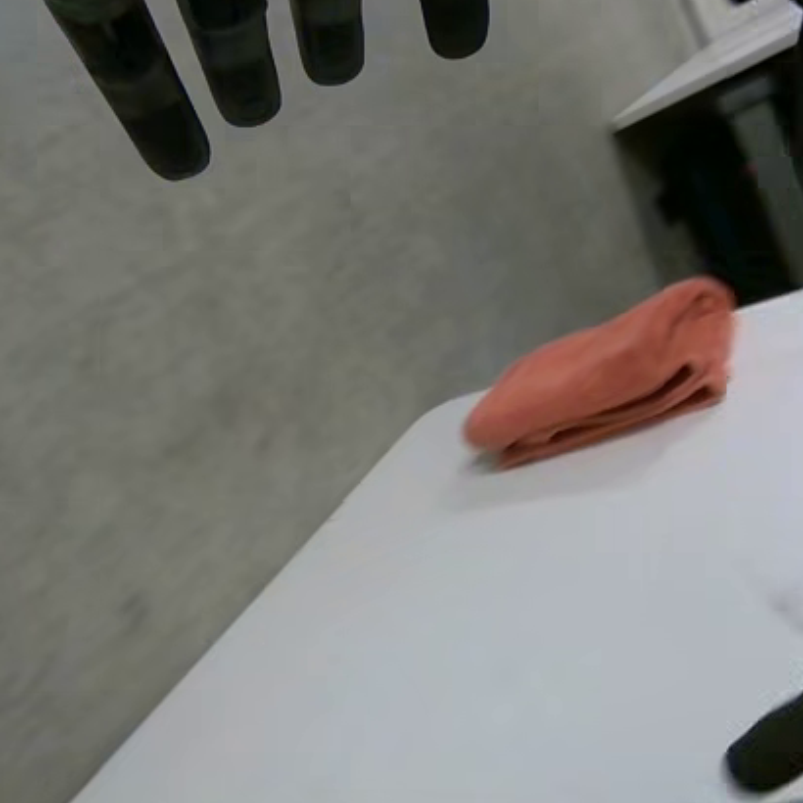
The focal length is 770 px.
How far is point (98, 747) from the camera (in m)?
0.58
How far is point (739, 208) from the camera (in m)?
1.89
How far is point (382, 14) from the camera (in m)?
1.14
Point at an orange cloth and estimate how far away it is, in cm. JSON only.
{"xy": [606, 375], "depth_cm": 59.1}
